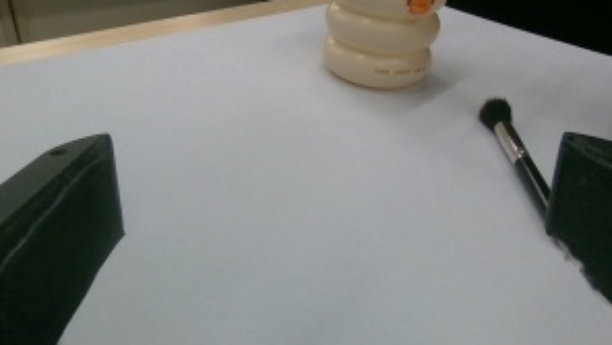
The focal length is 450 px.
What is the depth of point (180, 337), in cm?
18.4
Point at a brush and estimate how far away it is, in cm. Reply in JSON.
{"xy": [513, 151], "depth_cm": 31.0}
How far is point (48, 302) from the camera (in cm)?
6.5
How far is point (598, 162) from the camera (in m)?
0.077
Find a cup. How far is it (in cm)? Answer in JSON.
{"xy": [385, 23], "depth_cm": 36.5}
